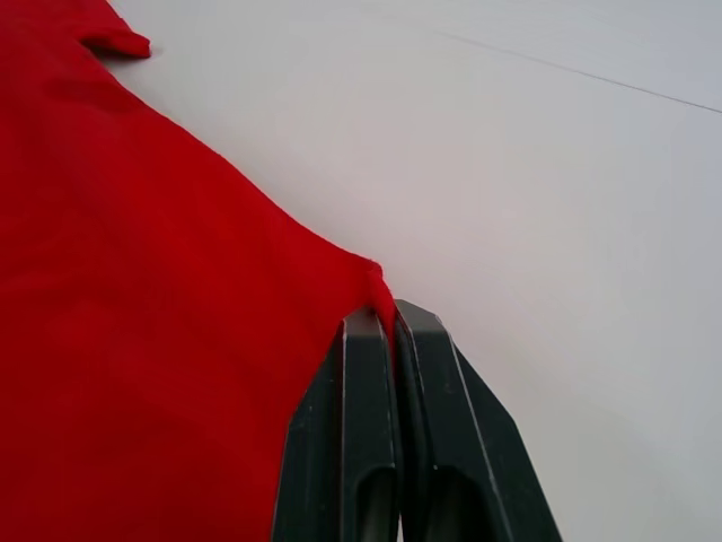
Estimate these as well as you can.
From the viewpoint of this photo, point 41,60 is 23.9 centimeters away.
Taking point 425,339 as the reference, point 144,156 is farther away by 12.7 centimeters.
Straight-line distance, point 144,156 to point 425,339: 17.8 centimeters.
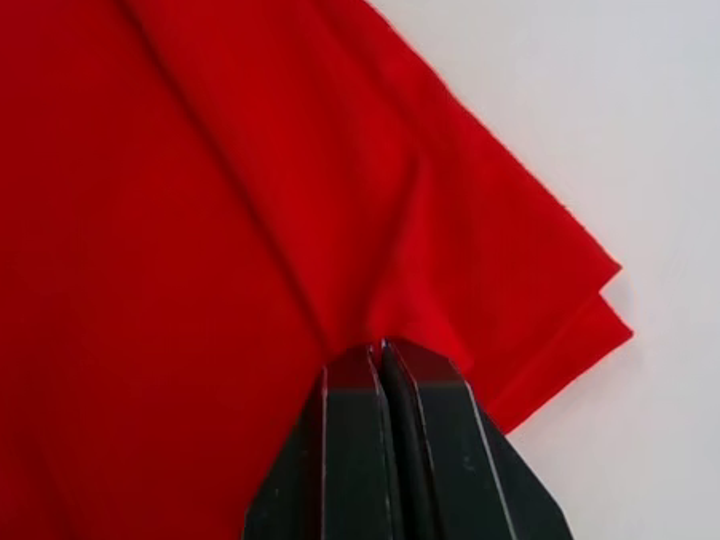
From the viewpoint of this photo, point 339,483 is 6.0 centimeters away.
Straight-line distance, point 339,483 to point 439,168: 7.5 centimeters.
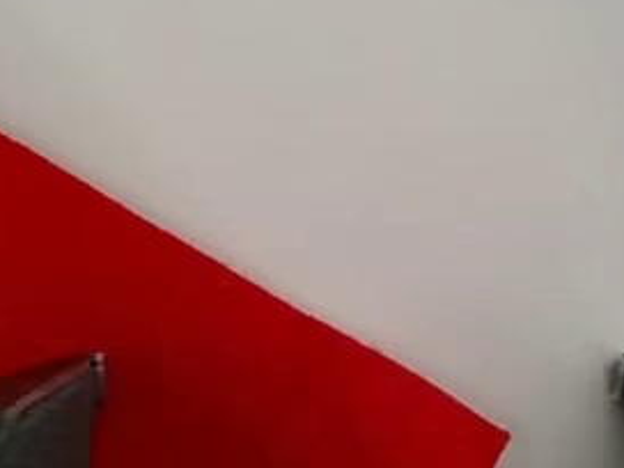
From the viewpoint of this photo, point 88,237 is 10.4 centimeters away.
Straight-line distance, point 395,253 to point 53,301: 4.0 centimeters.
